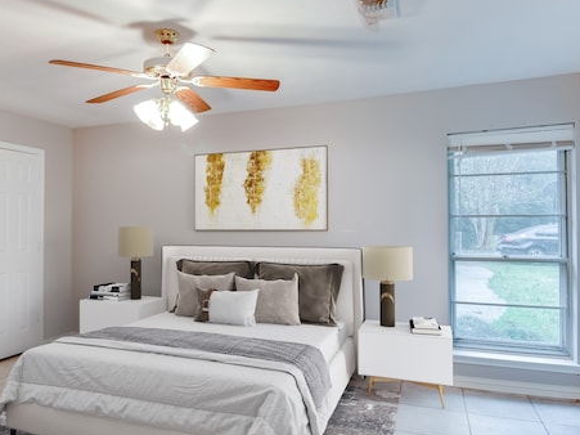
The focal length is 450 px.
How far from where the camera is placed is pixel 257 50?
2956 millimetres

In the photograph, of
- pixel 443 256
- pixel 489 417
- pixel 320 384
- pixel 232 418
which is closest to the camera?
pixel 232 418

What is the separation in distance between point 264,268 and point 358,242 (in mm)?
901

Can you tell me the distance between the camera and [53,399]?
2.43 metres

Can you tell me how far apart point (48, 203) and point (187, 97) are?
2.81 metres

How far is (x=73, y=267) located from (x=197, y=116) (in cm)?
233

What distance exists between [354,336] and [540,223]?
1766mm

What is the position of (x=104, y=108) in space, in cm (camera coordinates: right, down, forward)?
(-184, -108, 427)

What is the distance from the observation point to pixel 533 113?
12.3 feet

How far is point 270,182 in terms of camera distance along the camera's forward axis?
4.38m

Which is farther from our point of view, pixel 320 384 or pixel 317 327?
pixel 317 327

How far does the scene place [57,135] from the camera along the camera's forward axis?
4.88m

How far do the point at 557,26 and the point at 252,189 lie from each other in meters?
2.67

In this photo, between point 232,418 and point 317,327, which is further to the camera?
point 317,327

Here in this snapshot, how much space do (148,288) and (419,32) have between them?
140 inches

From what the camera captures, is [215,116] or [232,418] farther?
[215,116]

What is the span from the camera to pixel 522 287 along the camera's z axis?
12.8 ft

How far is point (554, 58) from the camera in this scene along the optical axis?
3.34 m

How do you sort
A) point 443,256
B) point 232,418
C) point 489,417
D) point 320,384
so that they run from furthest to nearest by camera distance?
point 443,256, point 489,417, point 320,384, point 232,418

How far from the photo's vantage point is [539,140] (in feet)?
12.4

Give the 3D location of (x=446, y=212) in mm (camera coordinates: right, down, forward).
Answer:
(1309, -38, 3937)

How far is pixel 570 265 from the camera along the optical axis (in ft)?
12.3

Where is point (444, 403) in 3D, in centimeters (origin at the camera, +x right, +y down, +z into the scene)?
(113, 138, 346)
